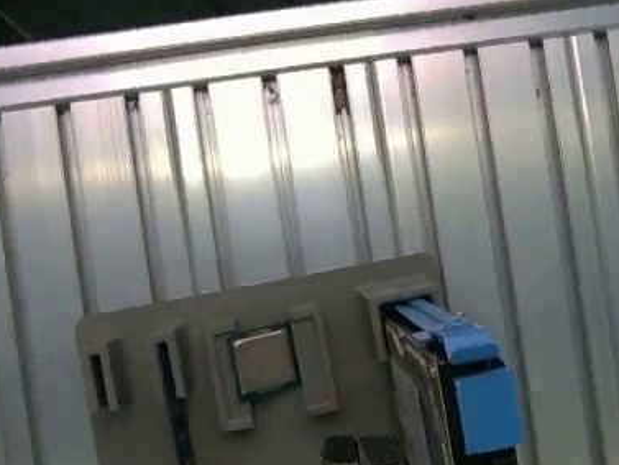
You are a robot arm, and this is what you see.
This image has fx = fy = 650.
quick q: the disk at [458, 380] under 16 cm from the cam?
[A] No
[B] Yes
A
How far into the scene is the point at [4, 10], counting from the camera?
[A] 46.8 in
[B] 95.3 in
A
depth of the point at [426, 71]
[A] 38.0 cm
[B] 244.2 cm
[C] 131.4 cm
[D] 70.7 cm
A
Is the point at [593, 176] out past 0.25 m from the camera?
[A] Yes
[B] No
A
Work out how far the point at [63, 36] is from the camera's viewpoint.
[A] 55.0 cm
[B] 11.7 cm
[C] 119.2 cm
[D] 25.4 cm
C
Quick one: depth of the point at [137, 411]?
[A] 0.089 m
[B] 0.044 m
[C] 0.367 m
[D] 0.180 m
C
